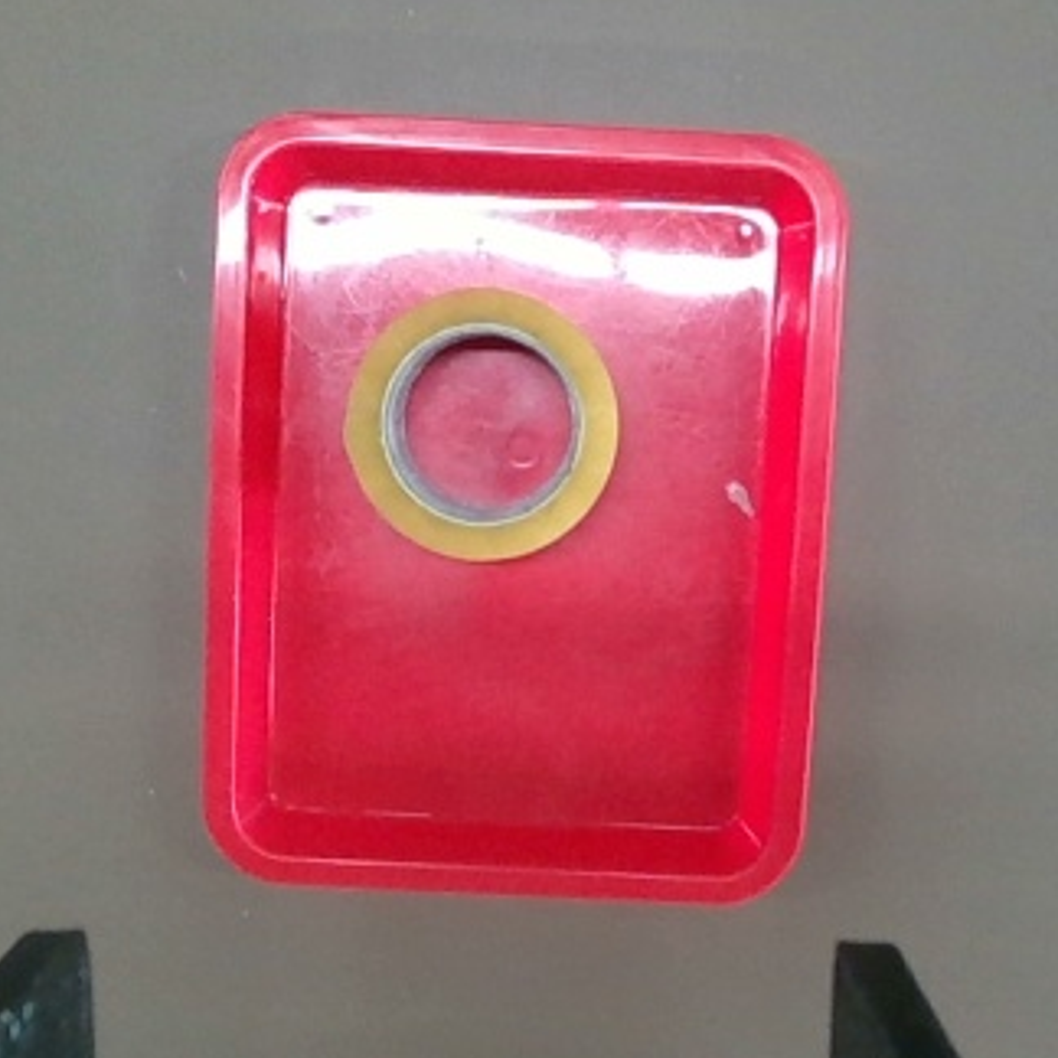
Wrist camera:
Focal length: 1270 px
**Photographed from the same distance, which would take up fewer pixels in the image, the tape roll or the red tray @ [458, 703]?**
the tape roll

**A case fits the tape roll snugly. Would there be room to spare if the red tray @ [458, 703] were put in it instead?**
no

